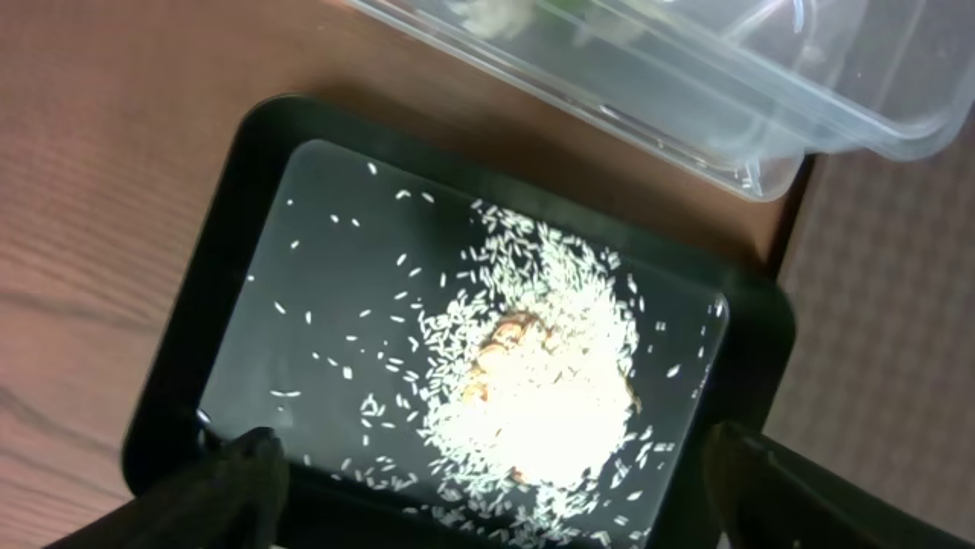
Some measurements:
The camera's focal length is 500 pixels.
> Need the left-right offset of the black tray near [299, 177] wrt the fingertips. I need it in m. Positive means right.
-0.094
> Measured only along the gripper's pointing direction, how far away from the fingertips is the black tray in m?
0.169
